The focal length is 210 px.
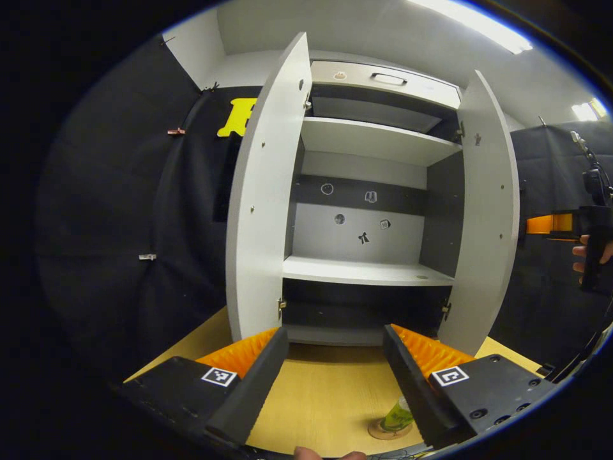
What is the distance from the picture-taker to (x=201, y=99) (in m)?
0.919

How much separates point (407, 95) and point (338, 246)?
64.5 centimetres

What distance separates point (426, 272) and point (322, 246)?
38.3cm

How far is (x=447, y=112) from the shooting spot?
1.484 feet

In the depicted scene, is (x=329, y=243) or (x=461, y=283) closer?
(x=461, y=283)

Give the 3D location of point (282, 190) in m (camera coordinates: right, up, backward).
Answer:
(-0.048, 0.087, -0.395)

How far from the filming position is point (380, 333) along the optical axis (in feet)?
1.585

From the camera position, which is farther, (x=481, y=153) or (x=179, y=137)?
(x=179, y=137)

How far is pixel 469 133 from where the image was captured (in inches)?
14.93

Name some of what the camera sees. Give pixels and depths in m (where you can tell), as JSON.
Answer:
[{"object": "coaster", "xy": [389, 430]}, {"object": "desk", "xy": [324, 396]}, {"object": "cabinet", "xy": [368, 211], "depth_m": 0.723}]

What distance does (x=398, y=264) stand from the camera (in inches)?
26.19

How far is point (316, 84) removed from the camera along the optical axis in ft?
1.550

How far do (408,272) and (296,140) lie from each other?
20.60 inches

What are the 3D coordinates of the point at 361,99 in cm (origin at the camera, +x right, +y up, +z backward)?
(16.1, 49.3, -53.2)

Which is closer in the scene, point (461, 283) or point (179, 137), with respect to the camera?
point (461, 283)

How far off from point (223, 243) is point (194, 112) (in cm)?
91.5

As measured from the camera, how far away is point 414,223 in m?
0.708

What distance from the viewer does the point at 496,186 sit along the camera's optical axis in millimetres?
296
